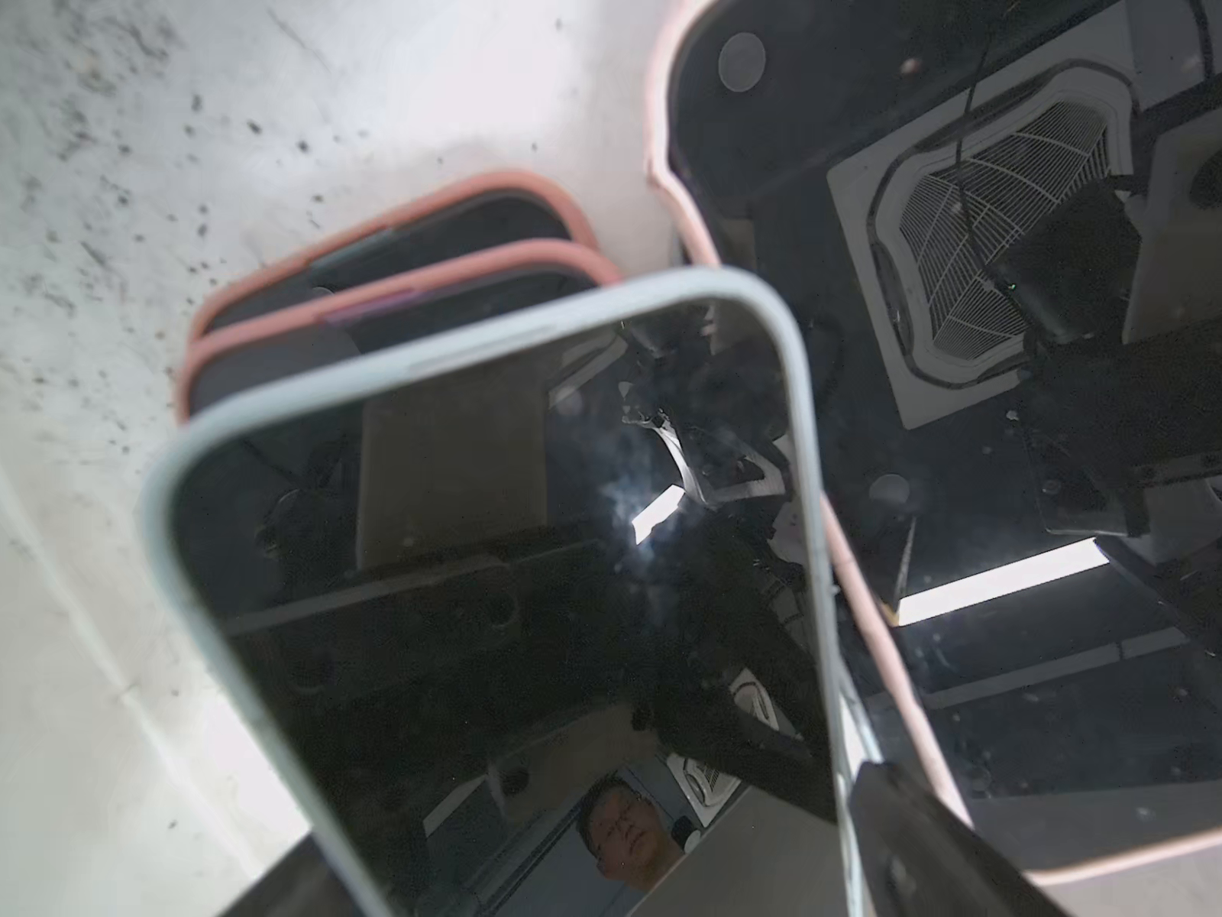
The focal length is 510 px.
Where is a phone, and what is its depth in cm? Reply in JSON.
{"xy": [496, 208], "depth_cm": 8.1}
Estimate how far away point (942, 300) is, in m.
0.08
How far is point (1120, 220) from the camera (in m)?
0.07
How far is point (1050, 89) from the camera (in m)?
0.07
